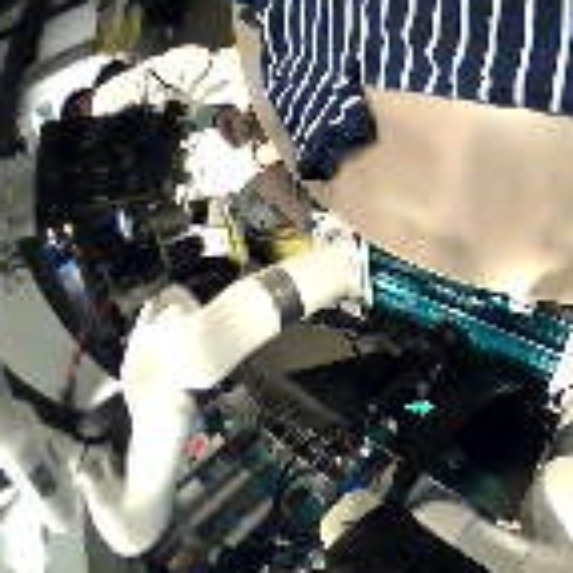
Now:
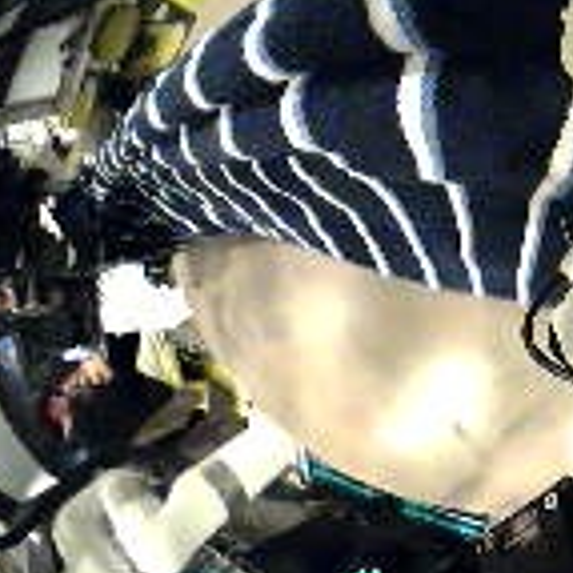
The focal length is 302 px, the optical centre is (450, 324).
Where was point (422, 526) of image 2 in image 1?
[489, 360]
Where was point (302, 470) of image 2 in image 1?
[364, 295]
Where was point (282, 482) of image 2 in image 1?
[336, 309]
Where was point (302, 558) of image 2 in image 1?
[352, 383]
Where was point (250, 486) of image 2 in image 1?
[308, 296]
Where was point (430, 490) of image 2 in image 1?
[511, 274]
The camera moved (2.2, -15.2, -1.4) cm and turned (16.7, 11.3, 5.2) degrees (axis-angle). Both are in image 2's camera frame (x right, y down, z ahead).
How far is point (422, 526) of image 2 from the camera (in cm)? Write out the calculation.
In image 1: (489, 360)
Lens distortion: too large to triangulate
Depth by eye ~ 43.2 cm
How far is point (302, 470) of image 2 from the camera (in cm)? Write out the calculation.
In image 1: (364, 295)
Lens distortion: too large to triangulate
Depth by eye ~ 48.3 cm
